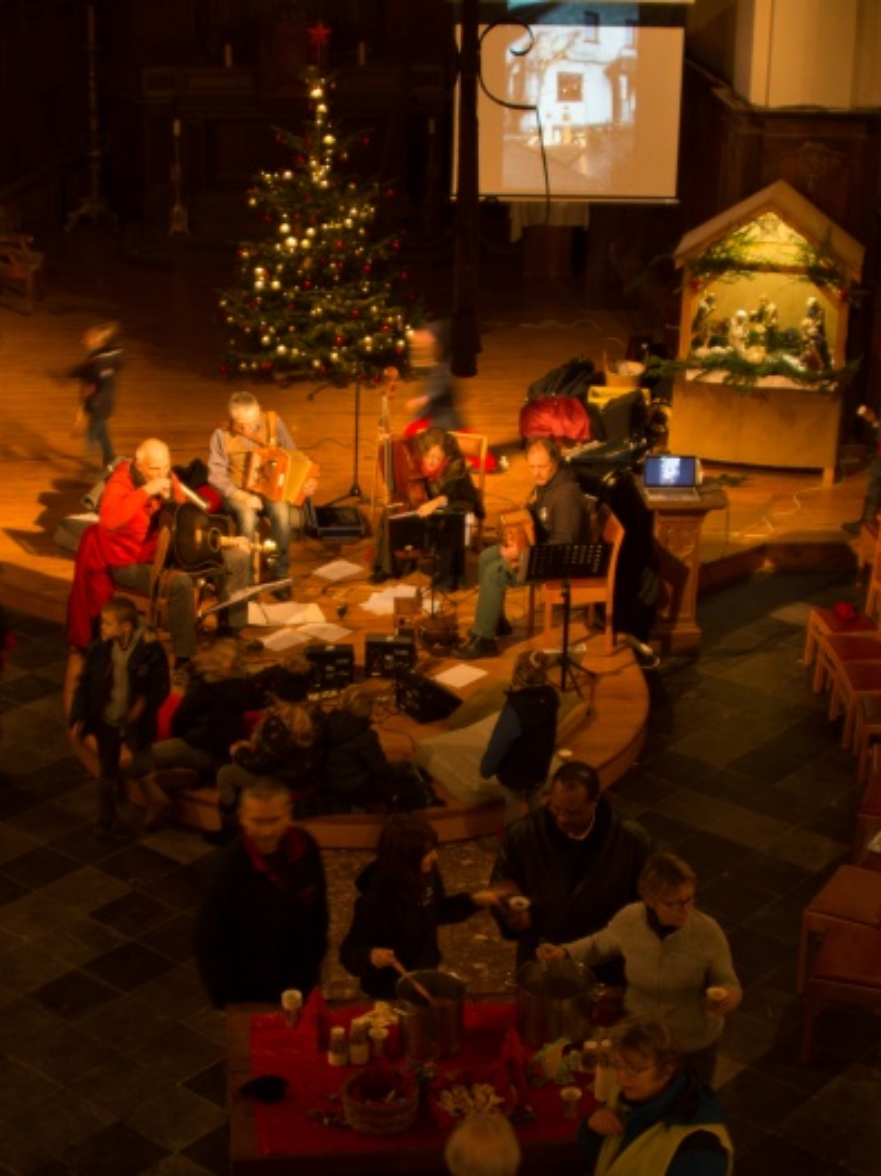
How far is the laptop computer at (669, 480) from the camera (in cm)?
1223.4
